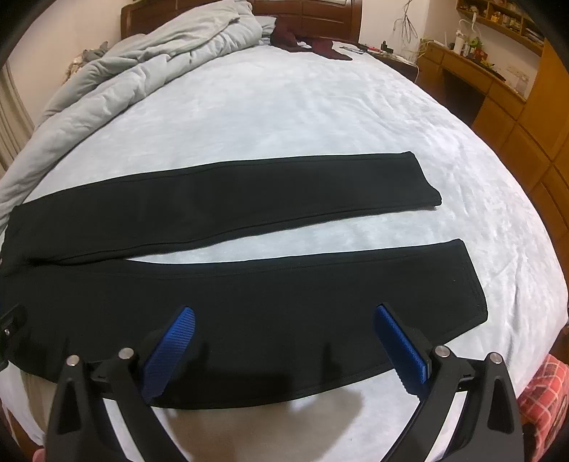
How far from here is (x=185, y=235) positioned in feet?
0.81

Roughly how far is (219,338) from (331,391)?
11.1cm

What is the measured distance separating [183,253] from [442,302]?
0.978ft

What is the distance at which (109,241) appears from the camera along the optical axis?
23.3 cm

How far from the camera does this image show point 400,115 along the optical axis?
45.2cm

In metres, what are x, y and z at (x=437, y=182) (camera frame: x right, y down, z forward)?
(0.259, -0.085, 0.307)

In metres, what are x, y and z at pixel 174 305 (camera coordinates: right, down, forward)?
(-0.111, 0.074, 0.194)

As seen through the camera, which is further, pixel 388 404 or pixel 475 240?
pixel 475 240

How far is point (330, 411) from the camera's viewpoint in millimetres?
142

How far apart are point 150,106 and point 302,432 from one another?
30.95 inches

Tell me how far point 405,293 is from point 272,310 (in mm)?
136

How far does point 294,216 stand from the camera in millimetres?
262

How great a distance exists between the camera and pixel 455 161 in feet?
1.13

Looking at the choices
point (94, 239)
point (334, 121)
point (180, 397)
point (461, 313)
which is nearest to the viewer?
point (180, 397)

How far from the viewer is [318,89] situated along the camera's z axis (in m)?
0.53

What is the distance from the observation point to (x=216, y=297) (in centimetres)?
20.2

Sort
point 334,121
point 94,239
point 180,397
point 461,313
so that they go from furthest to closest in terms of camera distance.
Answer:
point 334,121
point 94,239
point 461,313
point 180,397

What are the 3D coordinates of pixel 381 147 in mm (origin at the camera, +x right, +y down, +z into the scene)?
(176, -154, 358)

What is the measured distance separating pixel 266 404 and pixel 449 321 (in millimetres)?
202

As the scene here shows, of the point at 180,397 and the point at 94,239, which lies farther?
the point at 94,239

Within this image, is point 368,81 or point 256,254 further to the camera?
point 368,81

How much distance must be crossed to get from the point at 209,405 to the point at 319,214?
23.4 centimetres

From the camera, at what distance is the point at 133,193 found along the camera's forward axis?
29.0cm
